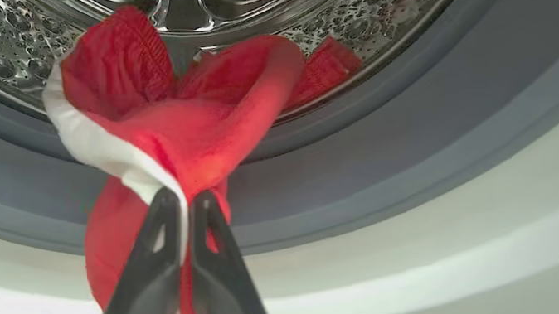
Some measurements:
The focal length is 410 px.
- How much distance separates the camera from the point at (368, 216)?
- Somewhere near 7.1 in.
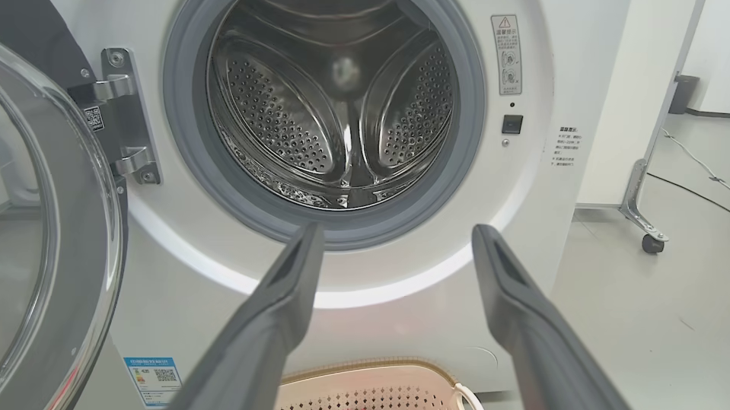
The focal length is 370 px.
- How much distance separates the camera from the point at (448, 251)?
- Somewhere near 16.7 in.
